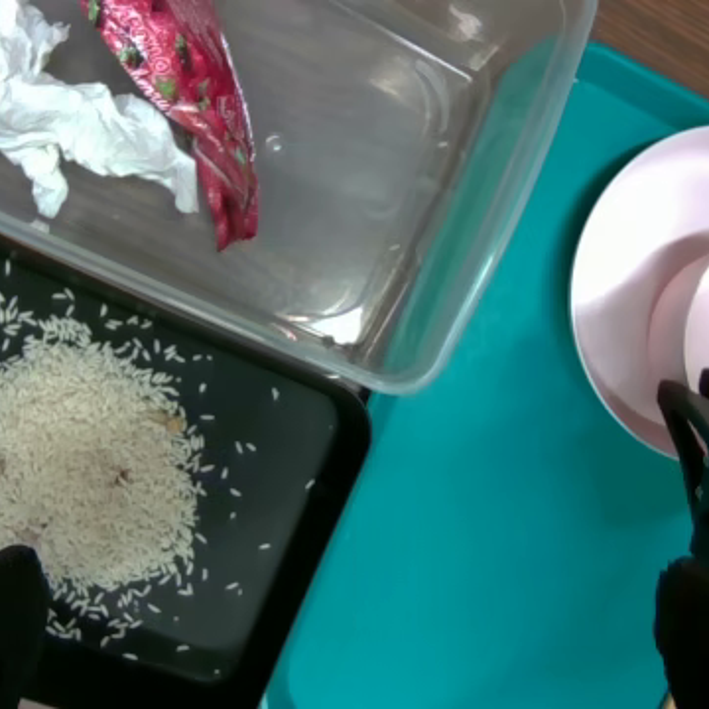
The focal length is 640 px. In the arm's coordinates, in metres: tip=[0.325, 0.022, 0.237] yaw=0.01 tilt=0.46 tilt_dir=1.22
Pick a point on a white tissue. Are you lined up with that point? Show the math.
White tissue: at (30, 117)
Spot straight below the gripper: (274, 406)
Error right in the picture ~ -0.107 m
Error up in the picture ~ 0.129 m
Picture right, in the arm's axes = (cos(yaw), sin(yaw)) = (cos(0.01), sin(0.01)) = (1.000, 0.010)
Picture up, in the arm's axes = (-sin(yaw), cos(yaw)) = (-0.010, 1.000)
Move = error right * picture right + error up * picture up = -0.107 * (1.000, 0.010) + 0.129 * (-0.010, 1.000) = (-0.108, 0.128) m
Target = tip + move = (0.325, 0.022) + (-0.108, 0.128) = (0.217, 0.150) m
Length of the move = sqrt((-0.108)**2 + 0.128**2) = 0.167 m
Lined up (within 0.02 m)? 0.167 >= 0.02, so no
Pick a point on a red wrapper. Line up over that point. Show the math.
Red wrapper: at (162, 32)
Spot straight below the gripper: (274, 406)
Error right in the picture ~ -0.052 m
Error up in the picture ~ 0.171 m
Picture right, in the arm's axes = (cos(yaw), sin(yaw)) = (cos(0.01), sin(0.01)) = (1.000, 0.010)
Picture up, in the arm's axes = (-sin(yaw), cos(yaw)) = (-0.010, 1.000)
Move = error right * picture right + error up * picture up = -0.052 * (1.000, 0.010) + 0.171 * (-0.010, 1.000) = (-0.054, 0.170) m
Target = tip + move = (0.325, 0.022) + (-0.054, 0.170) = (0.271, 0.192) m
Length of the move = sqrt((-0.054)**2 + 0.170**2) = 0.178 m
Lined up to begin with (within 0.02 m)? 0.178 >= 0.02, so no
